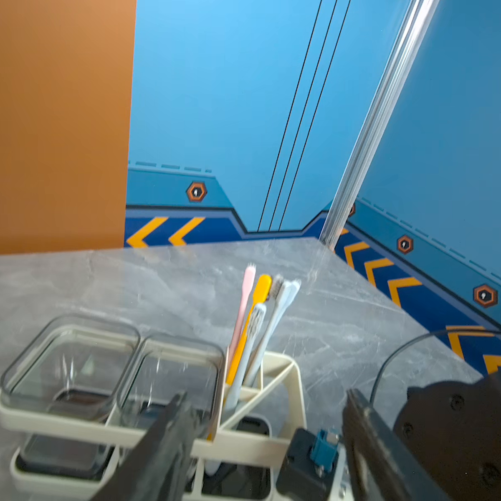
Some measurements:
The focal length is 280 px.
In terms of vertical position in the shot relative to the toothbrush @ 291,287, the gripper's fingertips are further down.
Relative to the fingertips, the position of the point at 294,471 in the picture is lower.
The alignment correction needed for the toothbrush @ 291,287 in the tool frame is 19 millimeters right and 55 millimeters down.
